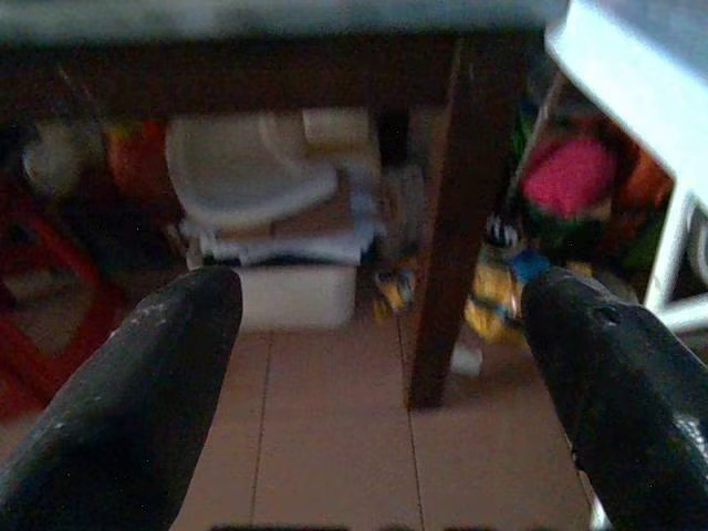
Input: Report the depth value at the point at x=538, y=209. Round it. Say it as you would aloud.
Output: ninety centimetres
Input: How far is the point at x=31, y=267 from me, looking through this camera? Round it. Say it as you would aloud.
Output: eighty-nine centimetres
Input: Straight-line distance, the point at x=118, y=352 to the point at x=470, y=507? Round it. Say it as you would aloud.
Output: eighty-two centimetres
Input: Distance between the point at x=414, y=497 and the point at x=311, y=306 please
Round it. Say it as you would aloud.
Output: thirty-nine centimetres
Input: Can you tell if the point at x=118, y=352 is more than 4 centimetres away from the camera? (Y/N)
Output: Y
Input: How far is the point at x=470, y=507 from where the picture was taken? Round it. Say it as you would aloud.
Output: seventy-five centimetres
